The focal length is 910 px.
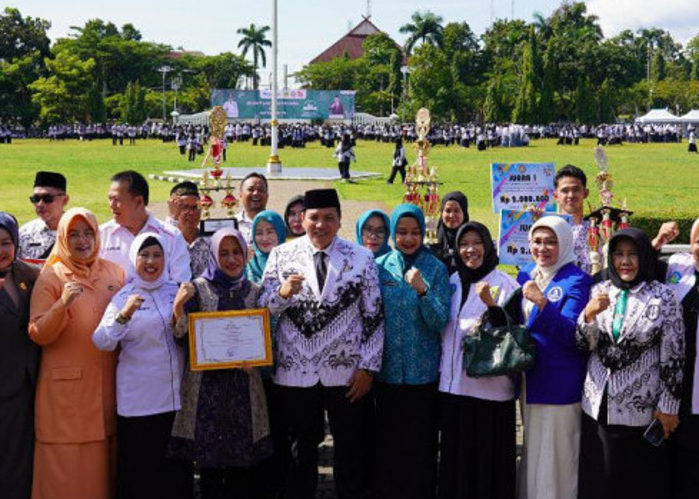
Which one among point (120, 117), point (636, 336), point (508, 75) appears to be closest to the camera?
point (636, 336)

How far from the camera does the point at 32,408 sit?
191 inches

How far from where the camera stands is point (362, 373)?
4.97 m

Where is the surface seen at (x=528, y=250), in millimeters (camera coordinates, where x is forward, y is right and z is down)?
(7946, 1556, 13)

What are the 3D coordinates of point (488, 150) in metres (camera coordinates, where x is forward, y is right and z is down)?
(47.46, 7.19, -5.11)

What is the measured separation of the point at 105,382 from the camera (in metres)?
4.85

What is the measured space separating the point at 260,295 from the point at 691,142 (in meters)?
43.5

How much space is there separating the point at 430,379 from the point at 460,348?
0.27 metres

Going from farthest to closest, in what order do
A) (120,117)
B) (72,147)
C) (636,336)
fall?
(120,117)
(72,147)
(636,336)

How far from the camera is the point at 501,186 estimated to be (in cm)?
818

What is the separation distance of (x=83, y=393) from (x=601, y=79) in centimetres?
7209

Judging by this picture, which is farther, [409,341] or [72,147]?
[72,147]

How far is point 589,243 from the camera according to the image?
22.0 ft

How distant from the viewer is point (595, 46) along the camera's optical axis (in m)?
71.0

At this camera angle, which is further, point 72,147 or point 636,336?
point 72,147

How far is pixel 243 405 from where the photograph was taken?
4934mm

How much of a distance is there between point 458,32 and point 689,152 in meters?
34.7

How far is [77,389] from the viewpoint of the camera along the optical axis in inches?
188

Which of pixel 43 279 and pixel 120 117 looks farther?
pixel 120 117

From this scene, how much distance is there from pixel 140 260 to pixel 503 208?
4.21 meters

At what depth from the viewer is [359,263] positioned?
5.01 meters

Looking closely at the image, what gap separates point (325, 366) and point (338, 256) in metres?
0.60

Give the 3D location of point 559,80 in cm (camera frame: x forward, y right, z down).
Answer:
(7098, 1628, -1306)
